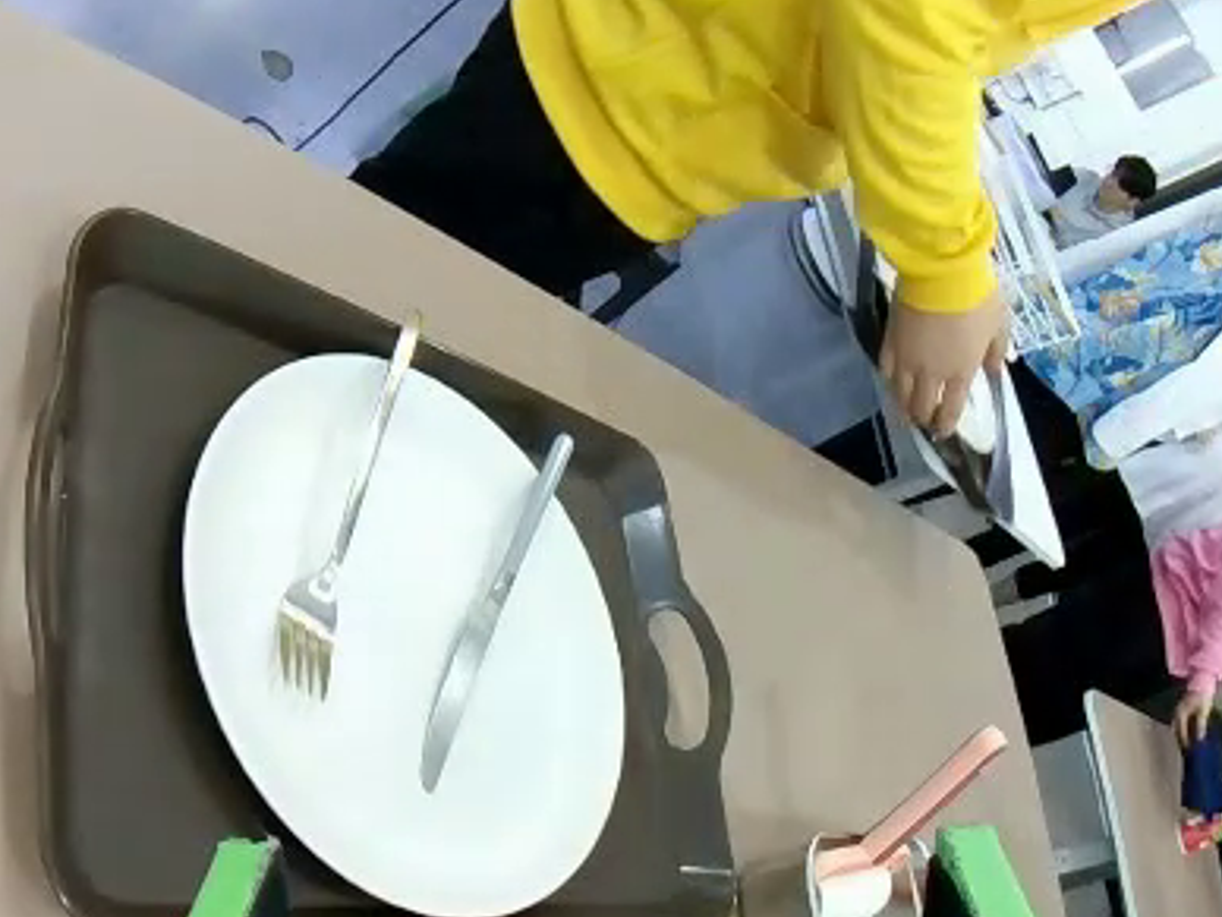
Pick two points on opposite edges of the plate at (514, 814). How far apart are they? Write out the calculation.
True span: about 25.0 cm
Edge pixels: (310, 361), (494, 914)
Apparent span = sqrt((494 - 310)^2 + (914 - 361)^2) = 583 px
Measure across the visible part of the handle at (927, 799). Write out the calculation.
True span: about 10.7 cm
Edge pixels: (868, 855), (998, 732)
Apparent span = sqrt((998 - 868)^2 + (855 - 732)^2) = 179 px
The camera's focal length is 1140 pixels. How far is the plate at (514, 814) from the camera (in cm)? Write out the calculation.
Distance from the camera = focal length * true span / apparent span = 1140 * 25.0 / 583 = 48.9 cm
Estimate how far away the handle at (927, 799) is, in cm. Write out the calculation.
Distance from the camera = focal length * true span / apparent span = 1140 * 10.7 / 179 = 68.1 cm
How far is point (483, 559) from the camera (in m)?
0.55
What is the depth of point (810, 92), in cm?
77.5
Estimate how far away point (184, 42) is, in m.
1.72
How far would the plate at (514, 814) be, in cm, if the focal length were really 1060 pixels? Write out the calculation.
Distance from the camera = focal length * true span / apparent span = 1060 * 25.0 / 583 = 45.5 cm
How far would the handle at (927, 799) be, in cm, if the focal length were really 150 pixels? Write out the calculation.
Distance from the camera = focal length * true span / apparent span = 150 * 10.7 / 179 = 9.0 cm
